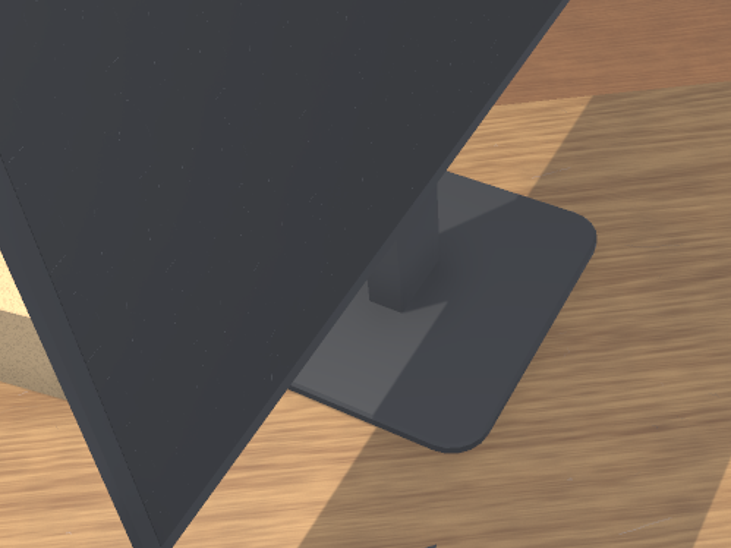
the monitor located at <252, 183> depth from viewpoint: 53.3 cm.
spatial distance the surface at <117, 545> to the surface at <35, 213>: 34.4 cm.
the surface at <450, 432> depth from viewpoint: 72.2 cm.
